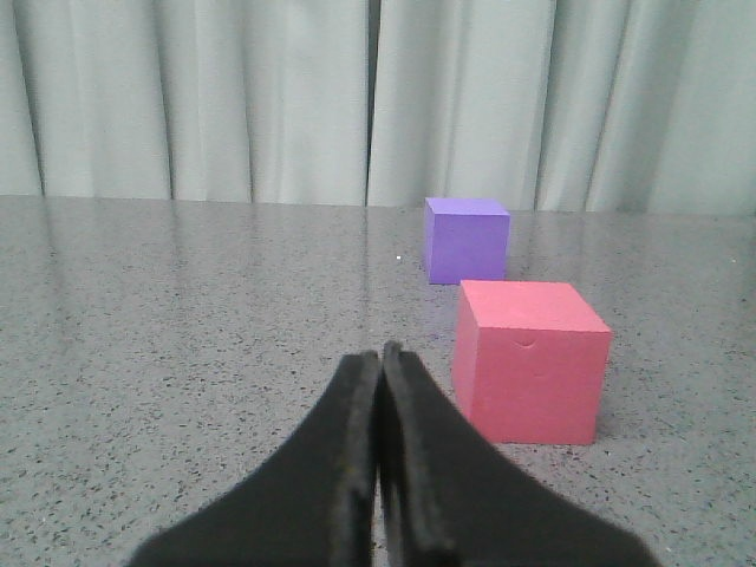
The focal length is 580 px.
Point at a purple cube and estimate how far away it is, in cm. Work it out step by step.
Position in the image: (466, 229)
Opposite edges: (425, 240), (506, 240)
Size in the image = 506 - 425 = 81 px
Physical size: about 6.4 cm
Distance from the camera = focal length * physical size / size in the image = 580 * 6.4 / 81 = 45.8 cm
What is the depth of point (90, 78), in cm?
66.3
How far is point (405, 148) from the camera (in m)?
0.712
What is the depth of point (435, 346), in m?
0.371
